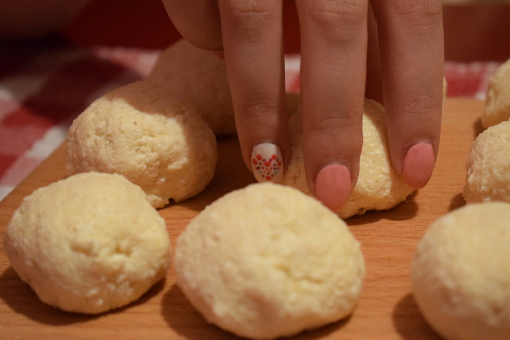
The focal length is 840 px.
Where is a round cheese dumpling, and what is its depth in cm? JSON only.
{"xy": [144, 143], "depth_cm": 26.8}
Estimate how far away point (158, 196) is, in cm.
27.5
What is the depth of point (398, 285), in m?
0.236
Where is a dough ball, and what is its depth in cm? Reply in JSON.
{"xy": [87, 242], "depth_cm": 22.1}
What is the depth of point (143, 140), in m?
0.268
